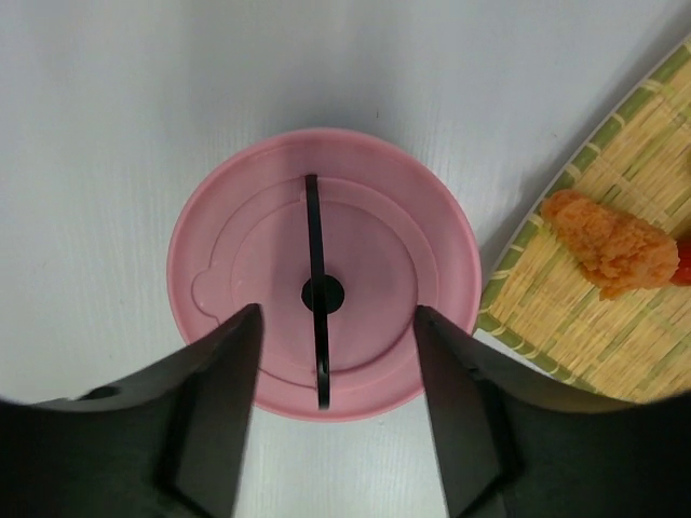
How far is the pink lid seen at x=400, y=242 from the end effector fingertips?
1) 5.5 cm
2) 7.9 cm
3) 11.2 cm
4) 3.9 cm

4) 3.9 cm

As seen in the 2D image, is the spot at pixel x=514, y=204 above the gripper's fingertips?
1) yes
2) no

1) yes

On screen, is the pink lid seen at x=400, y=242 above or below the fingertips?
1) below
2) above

2) above

